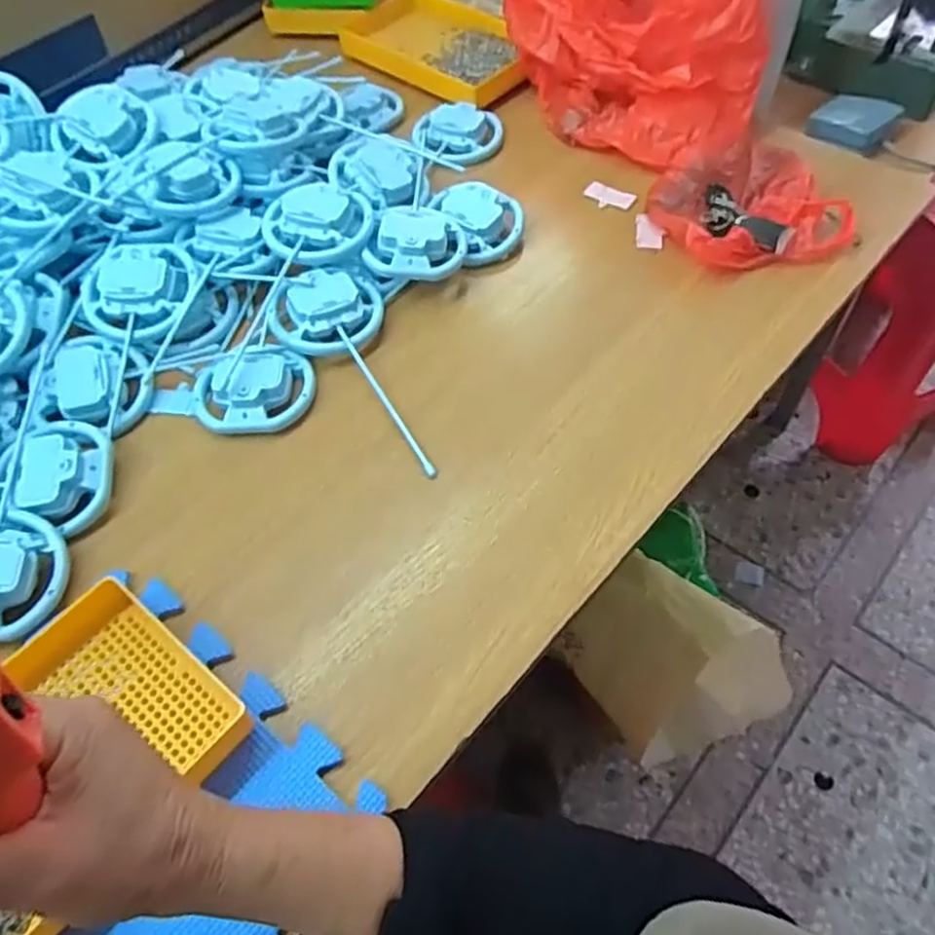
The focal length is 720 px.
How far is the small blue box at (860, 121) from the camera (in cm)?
84.4
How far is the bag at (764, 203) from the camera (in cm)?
73.2
